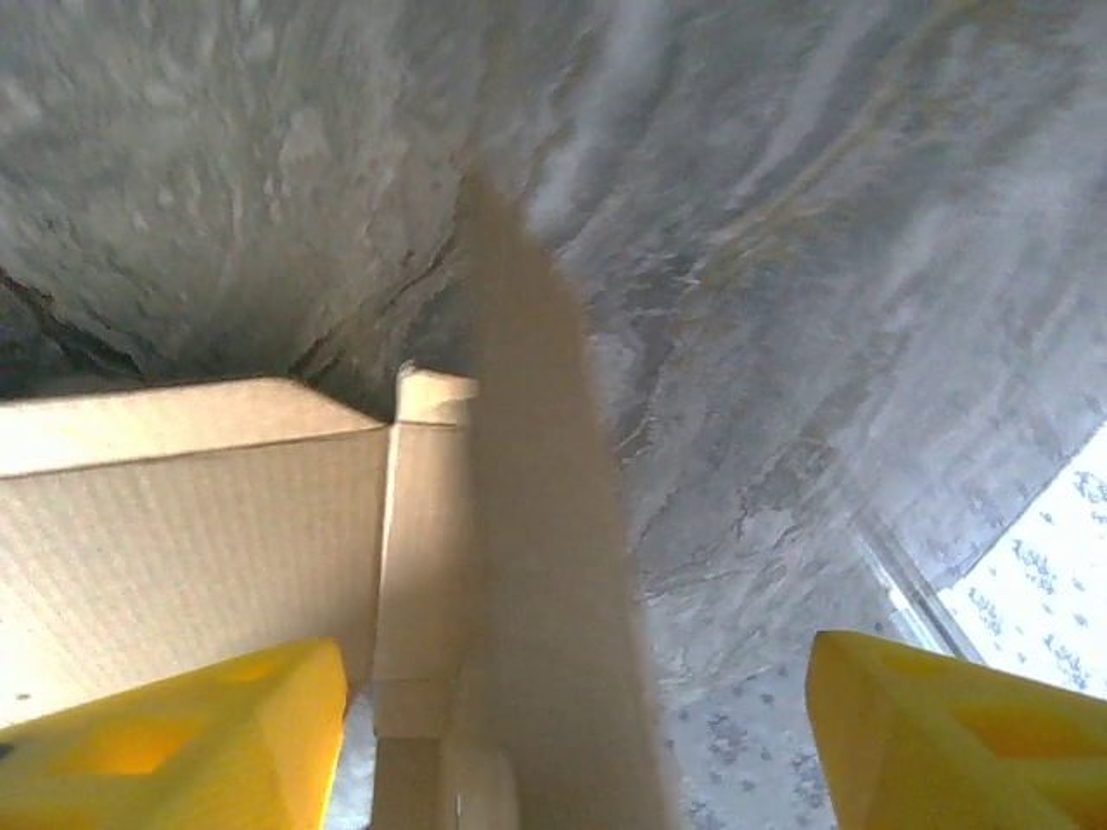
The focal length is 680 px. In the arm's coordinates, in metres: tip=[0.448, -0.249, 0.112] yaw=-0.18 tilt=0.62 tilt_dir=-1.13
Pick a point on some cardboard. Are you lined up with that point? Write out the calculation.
Cardboard: at (194, 526)
Going straight down, the gripper lands at: (405, 259)
Error right in the picture ≈ -0.069 m
Error up in the picture ≈ -0.057 m
Picture right, in the arm's axes = (cos(yaw), sin(yaw)) = (cos(-0.18), sin(-0.18)) = (0.984, -0.179)
Picture up, in the arm's axes = (-sin(yaw), cos(yaw)) = (0.179, 0.984)
Move = error right × picture right + error up × picture up = -0.069 × (0.984, -0.179) + (-0.057) × (0.179, 0.984) = (-0.078, -0.044) m
Target = tip + move = (0.448, -0.249) + (-0.078, -0.044) = (0.370, -0.293) m
Distance to move = √((-0.078)² + (-0.044)²) = 0.090 m
Lined up (within 0.02 m)? 0.090 ≥ 0.02, so no
